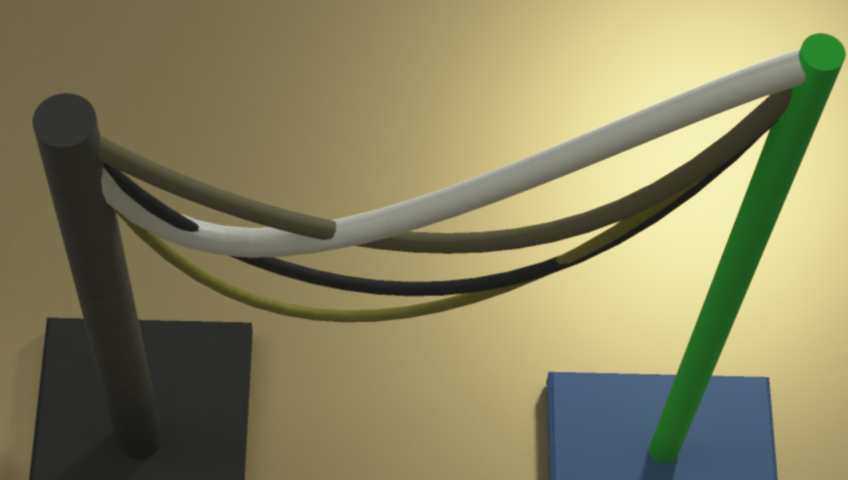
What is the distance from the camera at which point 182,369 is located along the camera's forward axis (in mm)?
867

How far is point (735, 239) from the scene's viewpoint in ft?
2.22

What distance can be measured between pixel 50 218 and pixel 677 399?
316 millimetres

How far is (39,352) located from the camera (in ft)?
2.90

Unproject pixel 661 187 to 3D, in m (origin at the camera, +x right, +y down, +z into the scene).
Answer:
(0.080, -0.018, 0.648)

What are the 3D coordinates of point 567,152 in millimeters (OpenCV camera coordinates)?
(47, -28, 628)

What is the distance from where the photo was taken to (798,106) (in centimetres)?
59.4

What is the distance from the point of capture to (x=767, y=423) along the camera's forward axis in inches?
34.11

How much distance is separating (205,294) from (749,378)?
0.25m

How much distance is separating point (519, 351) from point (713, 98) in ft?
1.04

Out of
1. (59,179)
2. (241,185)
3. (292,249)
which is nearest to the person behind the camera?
(59,179)

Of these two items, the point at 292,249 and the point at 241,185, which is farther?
the point at 241,185

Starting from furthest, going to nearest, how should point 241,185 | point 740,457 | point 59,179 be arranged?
point 241,185
point 740,457
point 59,179

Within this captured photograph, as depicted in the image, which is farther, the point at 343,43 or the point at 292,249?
the point at 343,43

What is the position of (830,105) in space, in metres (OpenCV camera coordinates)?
(0.203, -0.067, 0.965)

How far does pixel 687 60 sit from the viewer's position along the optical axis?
0.97m

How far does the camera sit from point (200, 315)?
897 mm

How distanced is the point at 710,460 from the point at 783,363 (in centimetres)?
7.0

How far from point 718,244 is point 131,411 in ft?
0.98

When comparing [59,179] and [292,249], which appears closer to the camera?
[59,179]

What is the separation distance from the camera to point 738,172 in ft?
3.10

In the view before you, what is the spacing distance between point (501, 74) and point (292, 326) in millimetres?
173

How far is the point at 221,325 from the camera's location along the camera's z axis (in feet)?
2.88
